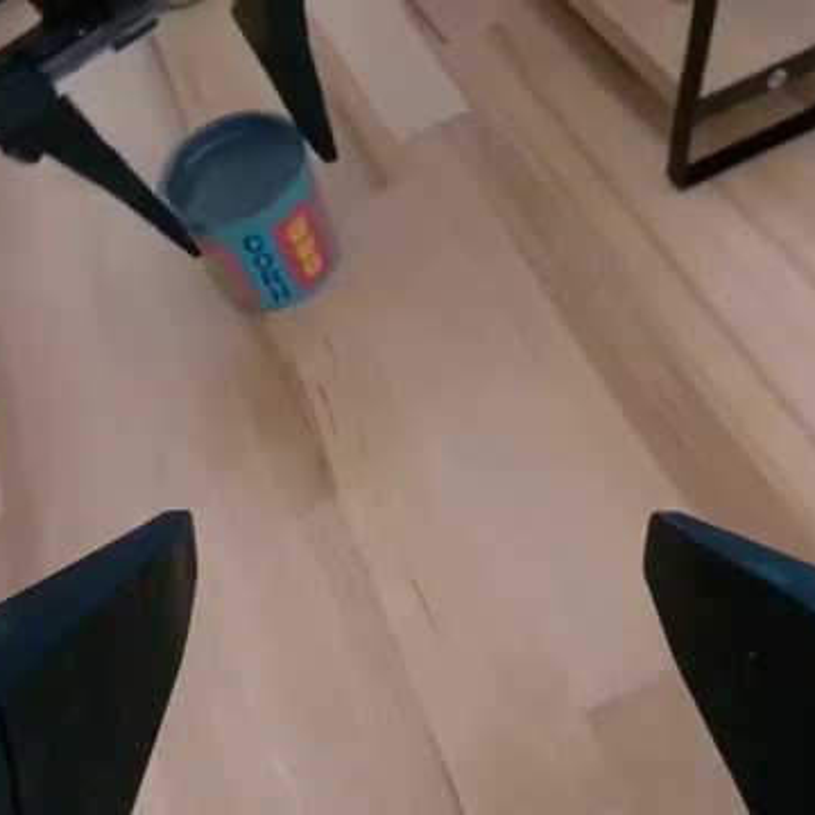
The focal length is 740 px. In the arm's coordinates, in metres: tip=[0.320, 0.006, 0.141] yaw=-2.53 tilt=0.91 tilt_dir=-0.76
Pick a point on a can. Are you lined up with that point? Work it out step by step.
Can: pixel (241, 191)
Where the gripper would land if it went straight down: (508, 702)
Offset right in the picture ≈ -0.085 m
Offset up in the picture ≈ 0.188 m
Picture right, in the arm's axes = (cos(yaw), sin(yaw)) = (cos(-2.53), sin(-2.53)) = (-0.819, -0.574)
Picture up, in the arm's axes = (-sin(yaw), cos(yaw)) = (0.574, -0.819)
Move = offset right × picture right + offset up × picture up = -0.085 × (-0.819, -0.574) + 0.188 × (0.574, -0.819) = (0.178, -0.105) m
Target = tip + move = (0.320, 0.006) + (0.178, -0.105) = (0.498, -0.099) m
Length of the move = √(0.178² + (-0.105)²) = 0.207 m
Lined up (within 0.02 m)? 0.207 ≥ 0.02, so no
